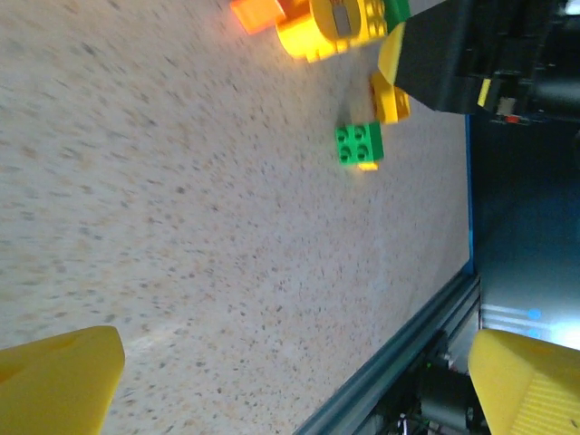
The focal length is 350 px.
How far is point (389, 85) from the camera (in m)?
0.329
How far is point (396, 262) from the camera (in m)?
0.387
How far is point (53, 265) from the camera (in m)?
0.144
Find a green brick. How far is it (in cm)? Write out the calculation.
Position in the image: (359, 140)
Endpoints: (337, 146), (381, 140)
Size in the image = √((381 - 337)² + (146 - 140)²) = 44 px
Actual size ≈ 3.6 cm
Depth = focal length × actual size / size in the image = 350 × 3.6 / 44 = 28.6 cm
